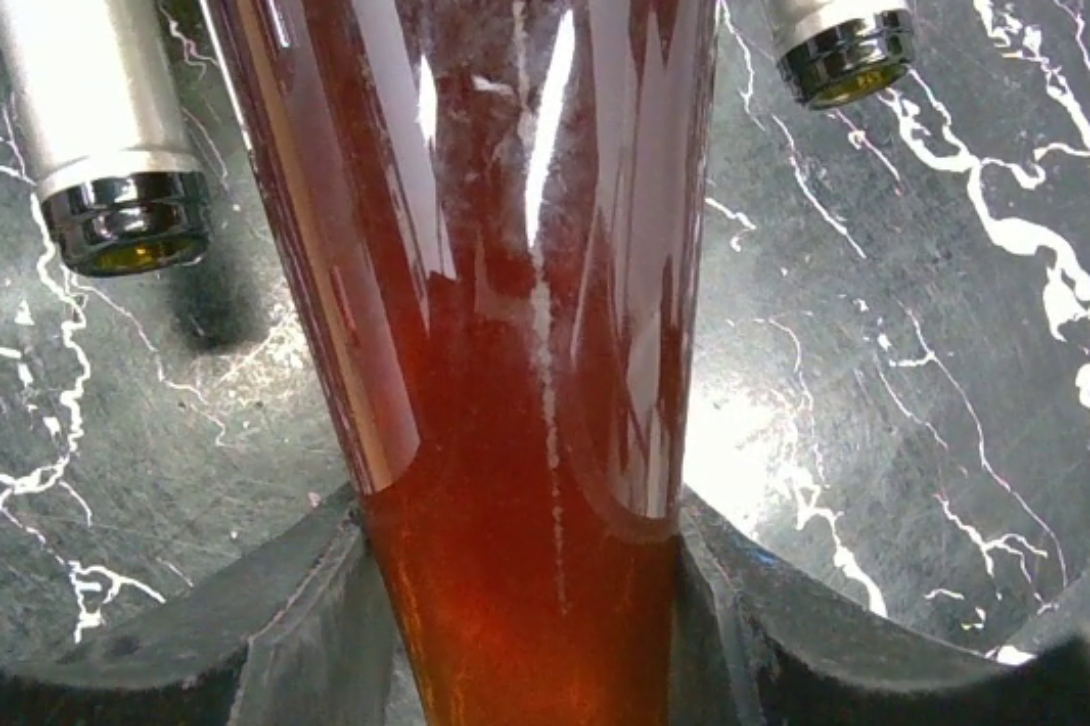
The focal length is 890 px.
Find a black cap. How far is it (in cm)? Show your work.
Location: (127, 225)
Opposite edges: (51, 235), (203, 215)
Size in the image = √((203 − 51)² + (235 − 215)²) = 153 px
Real size ≈ 2.6 cm
Distance from the camera = focal length × real size ÷ size in the image = 890 × 2.6 ÷ 153 = 15.1 cm
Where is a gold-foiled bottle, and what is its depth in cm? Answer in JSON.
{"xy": [465, 21], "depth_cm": 8.1}
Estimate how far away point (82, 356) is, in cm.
23.2
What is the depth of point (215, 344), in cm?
23.9
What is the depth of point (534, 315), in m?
0.09
